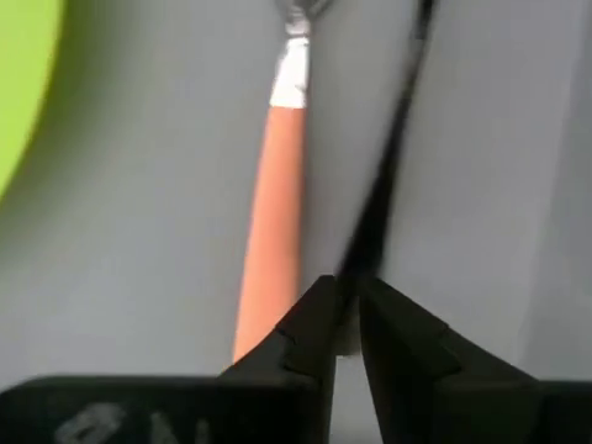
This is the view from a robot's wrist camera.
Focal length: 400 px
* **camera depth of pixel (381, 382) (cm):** 8.5
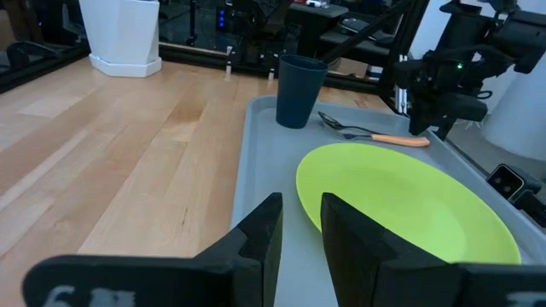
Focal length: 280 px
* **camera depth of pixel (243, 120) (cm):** 48.4
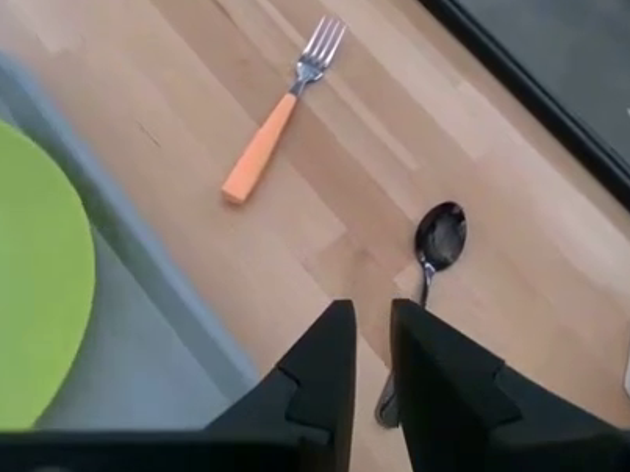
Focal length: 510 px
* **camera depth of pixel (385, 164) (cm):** 41.3
